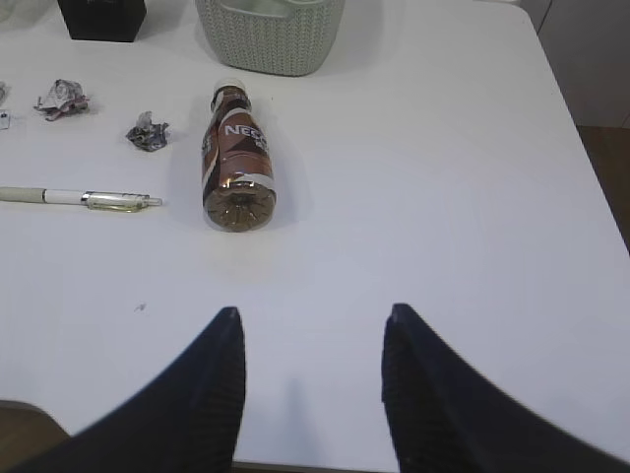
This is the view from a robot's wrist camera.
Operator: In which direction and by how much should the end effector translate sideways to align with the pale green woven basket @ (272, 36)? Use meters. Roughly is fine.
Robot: Around 0.03 meters left.
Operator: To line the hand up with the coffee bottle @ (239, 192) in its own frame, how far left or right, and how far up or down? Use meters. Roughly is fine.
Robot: Move the gripper 0.05 meters left and 0.06 meters down.
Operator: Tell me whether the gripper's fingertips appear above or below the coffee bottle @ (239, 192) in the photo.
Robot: In the photo, the gripper's fingertips are below the coffee bottle @ (239, 192).
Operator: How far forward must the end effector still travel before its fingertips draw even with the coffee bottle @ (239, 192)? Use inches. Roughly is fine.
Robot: 10 inches or so.
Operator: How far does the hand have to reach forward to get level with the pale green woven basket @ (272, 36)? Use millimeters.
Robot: Estimated 425 millimeters.
